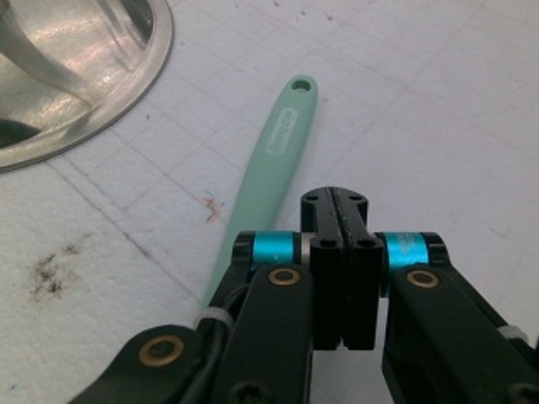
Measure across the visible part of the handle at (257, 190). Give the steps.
Actual size ≈ 1.7 cm
Endpoints: (241, 183), (281, 200)
Size in pixels = sqrt((281 - 241)^2 + (200 - 183)^2) = 43 px
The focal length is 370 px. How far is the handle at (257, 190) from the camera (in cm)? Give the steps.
Depth = focal length * actual size / size in pixels = 370 * 1.7 / 43 = 14.6 cm
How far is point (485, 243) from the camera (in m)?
0.127
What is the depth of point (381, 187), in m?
0.138
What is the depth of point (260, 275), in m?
0.069
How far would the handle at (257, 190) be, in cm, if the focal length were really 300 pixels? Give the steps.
Depth = focal length * actual size / size in pixels = 300 * 1.7 / 43 = 11.9 cm
